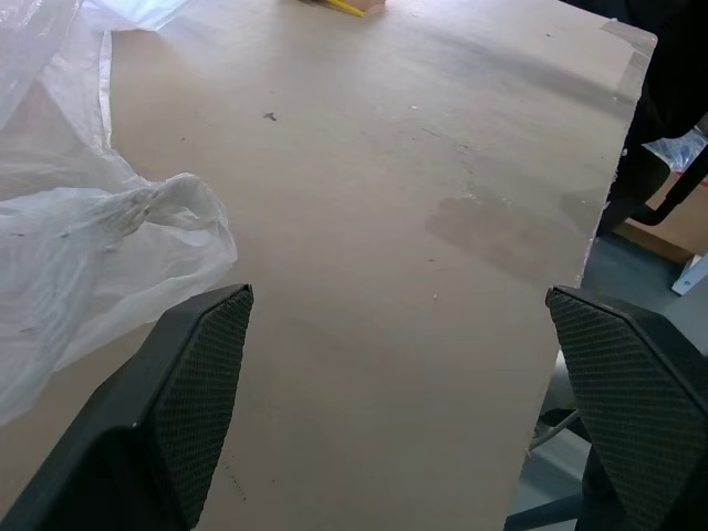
Question: i need the depth for the surface at <79, 128>
Report lengths in m. Return JSON.
Answer: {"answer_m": 0.177}

Question: Is the surface at <586, 110> or is the surface at <340, 257> the farther one from the camera? Return JSON.
Answer: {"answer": "surface at <586, 110>"}

Question: I want to know how far the surface at <447, 176> is from the camera. Report lengths in m. Return JSON.
Answer: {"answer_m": 0.219}

Question: What distance is the surface at <268, 184> from the camera at? Report lengths in m. Return JSON.
Answer: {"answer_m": 0.183}

Question: So how far away from us is the surface at <201, 264> in this picture? Report lengths in m. Return JSON.
Answer: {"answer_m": 0.119}

Question: need distance the surface at <268, 184> to the surface at <340, 257>
Report lengths in m. Return JSON.
Answer: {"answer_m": 0.049}

Question: Give the 3D distance separating the surface at <79, 128> and the surface at <586, 110>. Report lengths in m. Return JSON.
Answer: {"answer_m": 0.331}

